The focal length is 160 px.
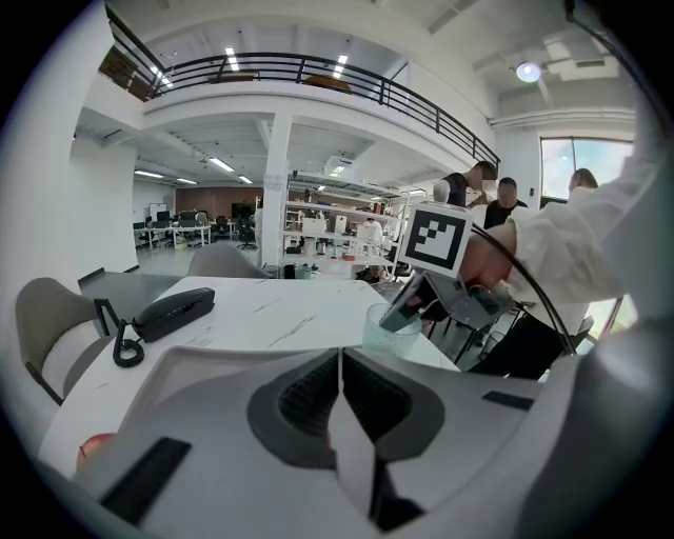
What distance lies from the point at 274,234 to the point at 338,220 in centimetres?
494.4

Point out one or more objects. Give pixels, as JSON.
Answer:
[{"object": "cup", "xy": [392, 328]}]

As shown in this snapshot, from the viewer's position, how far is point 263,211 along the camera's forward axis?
1.90 m

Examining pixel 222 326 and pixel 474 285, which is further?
pixel 222 326

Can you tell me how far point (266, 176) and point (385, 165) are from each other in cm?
284.1

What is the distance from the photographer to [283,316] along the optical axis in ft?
1.19

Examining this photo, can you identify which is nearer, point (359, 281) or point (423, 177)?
point (359, 281)

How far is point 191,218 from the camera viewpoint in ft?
13.48

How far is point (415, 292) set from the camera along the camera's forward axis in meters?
0.17

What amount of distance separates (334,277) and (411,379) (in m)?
2.82

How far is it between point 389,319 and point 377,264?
2.56 m

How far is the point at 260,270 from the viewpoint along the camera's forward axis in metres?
0.89

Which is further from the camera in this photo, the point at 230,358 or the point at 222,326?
the point at 222,326

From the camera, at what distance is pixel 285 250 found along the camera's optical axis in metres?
2.72

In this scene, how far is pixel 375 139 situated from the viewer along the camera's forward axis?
2001 mm

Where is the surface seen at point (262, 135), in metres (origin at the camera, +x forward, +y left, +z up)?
(2.165, 1.290, 2.391)

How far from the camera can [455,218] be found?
0.13m

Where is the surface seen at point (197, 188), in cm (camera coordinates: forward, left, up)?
(435.9, 508.4, 297.6)
